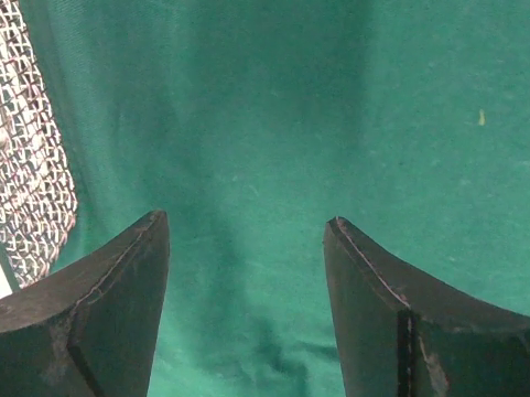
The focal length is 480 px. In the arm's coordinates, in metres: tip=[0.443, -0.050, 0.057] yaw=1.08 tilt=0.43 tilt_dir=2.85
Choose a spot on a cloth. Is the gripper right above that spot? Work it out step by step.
Cloth: at (476, 64)
Where the gripper would land: (255, 170)
Error right in the image ≈ 0.074 m
Error up in the image ≈ 0.044 m
Image right, in the arm's axes = (cos(yaw), sin(yaw)) = (cos(1.08), sin(1.08)) = (0.471, 0.882)
Image up, in the arm's axes = (-sin(yaw), cos(yaw)) = (-0.882, 0.471)
Move = error right × image right + error up × image up = 0.074 × (0.471, 0.882) + 0.044 × (-0.882, 0.471) = (-0.004, 0.086) m
Target = tip + move = (0.443, -0.050) + (-0.004, 0.086) = (0.439, 0.036) m
Distance to move = √((-0.004)² + 0.086²) = 0.086 m
Lined up (within 0.02 m)? 0.086 ≥ 0.02, so no
